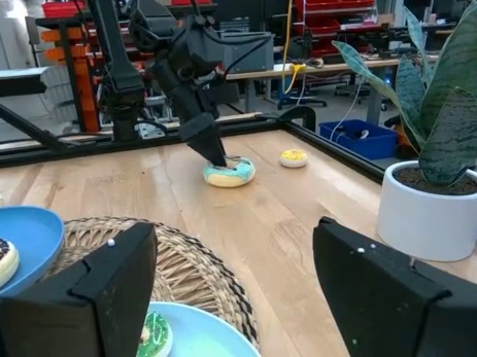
### To reach the light blue plate at pixel (26,224), does the plant pot at pixel (429,222) need to go left or right, judging by the image?
1. left 2. right
1. left

### The teal donut is fixed. To meet it, should the plant pot at pixel (429,222) go farther from the camera or closer to the camera? Choose one of those two.
1. farther 2. closer
1. farther

### The teal donut is fixed in place; which horizontal direction should the plant pot at pixel (429,222) be shifted to reach it?
1. left 2. right
1. left

